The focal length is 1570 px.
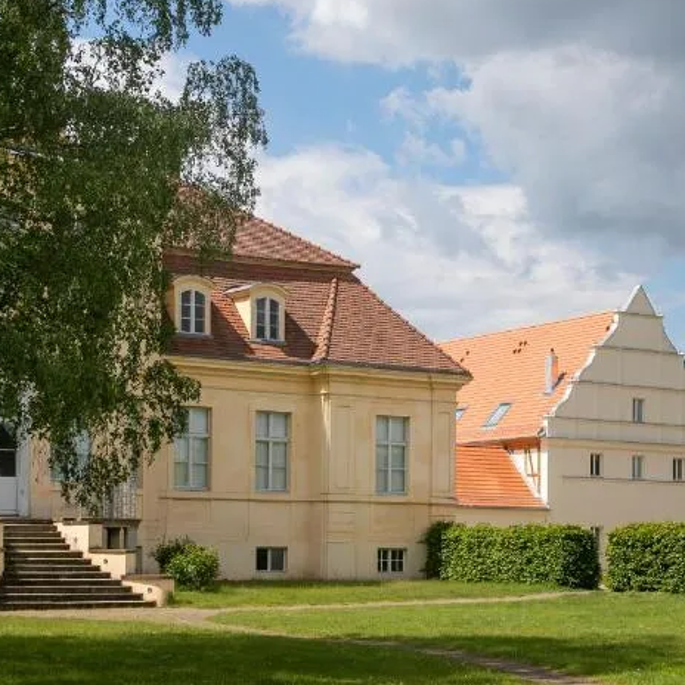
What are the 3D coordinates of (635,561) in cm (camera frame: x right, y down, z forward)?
(608, 454, 3285)

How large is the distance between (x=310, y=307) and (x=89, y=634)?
16.6m

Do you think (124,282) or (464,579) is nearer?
(124,282)

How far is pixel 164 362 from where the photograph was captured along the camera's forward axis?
2051 centimetres

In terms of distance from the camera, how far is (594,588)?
34235 millimetres

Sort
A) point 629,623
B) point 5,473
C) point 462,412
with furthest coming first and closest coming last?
point 462,412 → point 5,473 → point 629,623

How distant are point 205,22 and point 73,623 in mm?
9265

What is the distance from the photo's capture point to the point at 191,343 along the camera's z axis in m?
34.6

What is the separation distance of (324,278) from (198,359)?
5.12m

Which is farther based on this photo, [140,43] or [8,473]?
[8,473]

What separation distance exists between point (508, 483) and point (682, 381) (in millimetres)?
7523

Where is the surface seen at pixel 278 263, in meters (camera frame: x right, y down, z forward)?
(-1.53, -1.88, 37.39)

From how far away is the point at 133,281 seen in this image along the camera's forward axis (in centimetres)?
1854

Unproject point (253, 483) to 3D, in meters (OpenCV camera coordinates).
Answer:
(-2.00, 3.15, 35.29)

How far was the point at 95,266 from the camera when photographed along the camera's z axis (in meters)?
17.6

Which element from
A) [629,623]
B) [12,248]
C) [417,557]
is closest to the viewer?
[12,248]

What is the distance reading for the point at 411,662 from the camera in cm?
1839

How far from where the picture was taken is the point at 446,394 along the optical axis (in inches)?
1475

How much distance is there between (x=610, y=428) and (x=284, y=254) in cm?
1589

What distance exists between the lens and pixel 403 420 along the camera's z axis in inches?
1457

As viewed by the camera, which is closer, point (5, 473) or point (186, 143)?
point (186, 143)

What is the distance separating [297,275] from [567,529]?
8990 mm

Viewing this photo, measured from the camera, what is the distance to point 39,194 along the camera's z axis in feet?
58.6
